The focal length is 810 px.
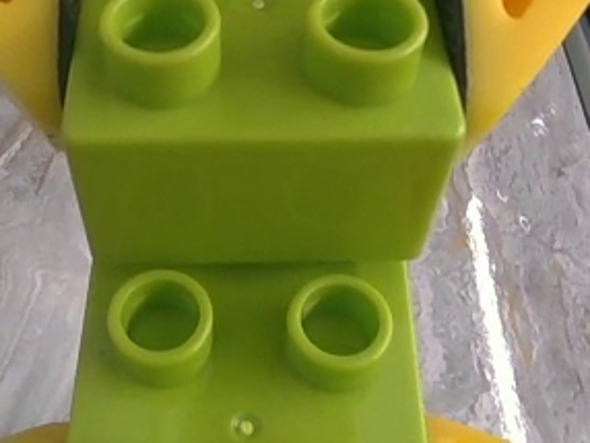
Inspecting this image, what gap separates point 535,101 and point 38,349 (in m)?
0.230

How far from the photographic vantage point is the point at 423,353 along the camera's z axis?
234mm

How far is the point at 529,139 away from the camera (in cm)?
31.3

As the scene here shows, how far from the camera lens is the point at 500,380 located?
0.240m

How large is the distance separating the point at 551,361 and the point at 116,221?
21.0cm

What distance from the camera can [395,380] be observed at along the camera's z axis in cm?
7.5

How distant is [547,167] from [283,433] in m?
0.260

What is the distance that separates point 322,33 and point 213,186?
0.016 m

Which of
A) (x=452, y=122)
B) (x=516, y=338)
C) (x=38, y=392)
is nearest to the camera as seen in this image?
(x=452, y=122)

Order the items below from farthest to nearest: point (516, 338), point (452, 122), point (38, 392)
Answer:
1. point (516, 338)
2. point (38, 392)
3. point (452, 122)

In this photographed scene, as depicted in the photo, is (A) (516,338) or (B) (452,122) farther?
(A) (516,338)

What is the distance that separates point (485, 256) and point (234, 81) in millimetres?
210

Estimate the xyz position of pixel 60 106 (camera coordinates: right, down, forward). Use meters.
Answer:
(-0.020, -0.010, 0.068)

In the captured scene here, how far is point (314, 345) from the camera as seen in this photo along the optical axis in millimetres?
77

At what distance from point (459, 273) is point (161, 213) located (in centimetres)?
19.3

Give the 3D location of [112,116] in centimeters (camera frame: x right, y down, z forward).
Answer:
(-1.5, -0.8, 6.4)

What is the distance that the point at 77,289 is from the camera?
18.3 cm

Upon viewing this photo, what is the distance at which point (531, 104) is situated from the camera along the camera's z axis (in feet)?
1.070

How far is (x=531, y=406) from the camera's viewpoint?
242mm

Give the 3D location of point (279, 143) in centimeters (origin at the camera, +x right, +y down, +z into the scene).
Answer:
(-0.1, -0.6, 6.4)

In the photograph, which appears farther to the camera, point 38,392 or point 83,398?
point 38,392

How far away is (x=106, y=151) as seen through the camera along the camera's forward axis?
0.208ft
